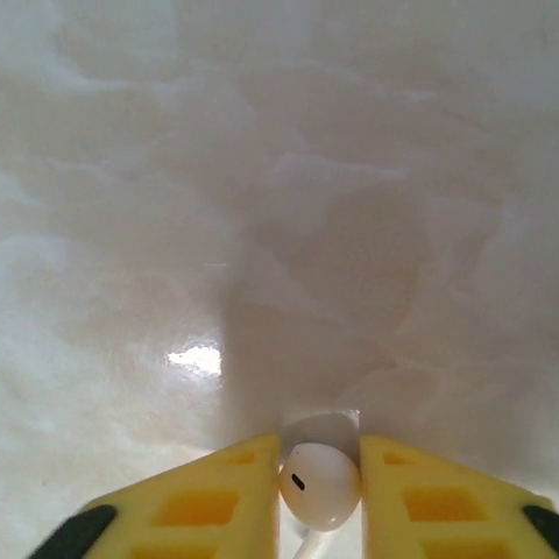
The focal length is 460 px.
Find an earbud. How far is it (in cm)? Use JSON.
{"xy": [320, 480], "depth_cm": 8.8}
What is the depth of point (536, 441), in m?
0.090
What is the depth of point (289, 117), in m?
0.073
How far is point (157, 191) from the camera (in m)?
0.080
